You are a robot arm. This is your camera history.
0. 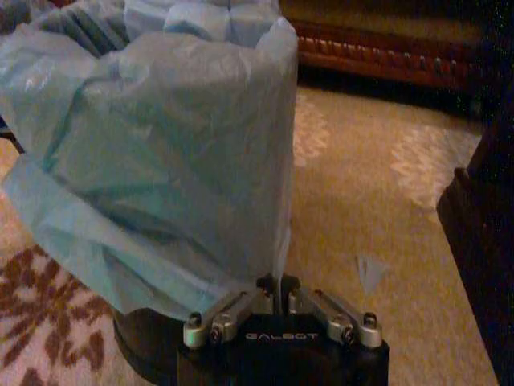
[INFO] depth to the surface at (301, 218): 485 mm.
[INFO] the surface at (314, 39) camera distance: 738 mm.
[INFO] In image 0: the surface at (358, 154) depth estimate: 633 mm.
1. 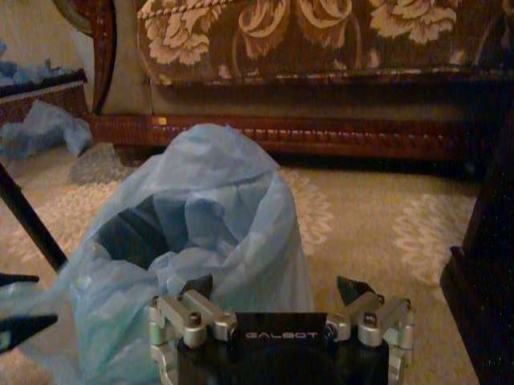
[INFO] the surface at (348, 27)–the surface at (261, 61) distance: 228 mm.
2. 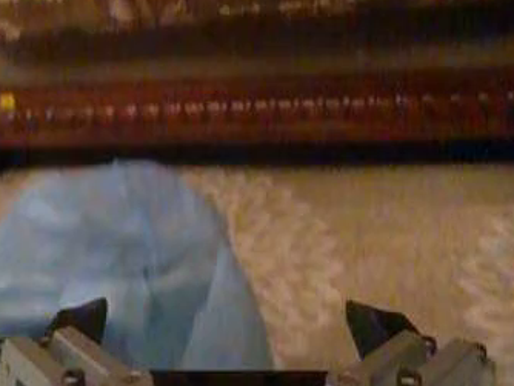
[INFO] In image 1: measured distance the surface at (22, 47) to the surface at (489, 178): 2639 mm.
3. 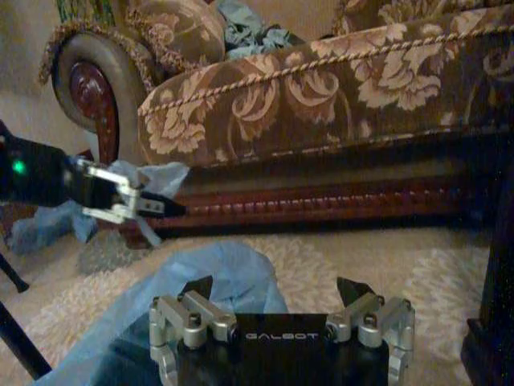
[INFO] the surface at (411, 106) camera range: 630 mm.
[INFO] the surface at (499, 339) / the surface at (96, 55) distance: 1135 mm.
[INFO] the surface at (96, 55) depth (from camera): 830 mm.
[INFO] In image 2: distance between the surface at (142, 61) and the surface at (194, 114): 114 mm.
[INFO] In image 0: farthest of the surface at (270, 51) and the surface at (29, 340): The surface at (29, 340).
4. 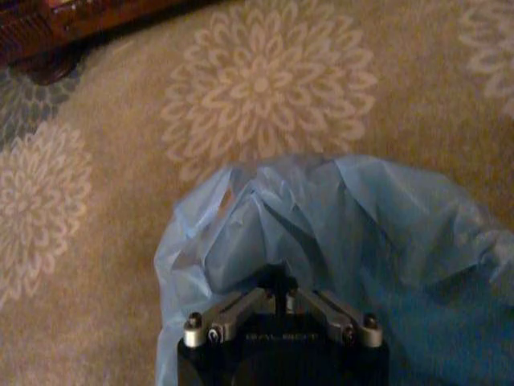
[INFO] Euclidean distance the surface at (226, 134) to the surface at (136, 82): 275 mm.
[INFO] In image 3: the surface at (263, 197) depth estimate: 867 mm.
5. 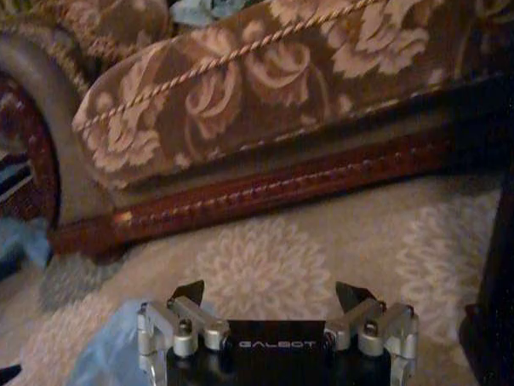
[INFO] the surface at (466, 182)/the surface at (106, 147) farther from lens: The surface at (466, 182).
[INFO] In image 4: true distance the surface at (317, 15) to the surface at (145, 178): 458 mm.
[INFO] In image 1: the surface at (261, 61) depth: 703 mm.
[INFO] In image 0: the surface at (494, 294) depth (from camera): 347 mm.
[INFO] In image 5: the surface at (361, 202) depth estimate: 863 mm.
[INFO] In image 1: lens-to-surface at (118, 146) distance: 1017 mm.
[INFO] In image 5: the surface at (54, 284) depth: 999 mm.
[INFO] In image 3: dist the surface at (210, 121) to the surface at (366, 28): 821 mm.
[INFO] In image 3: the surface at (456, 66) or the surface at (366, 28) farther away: The surface at (366, 28).
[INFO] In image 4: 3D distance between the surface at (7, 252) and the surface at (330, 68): 727 mm.
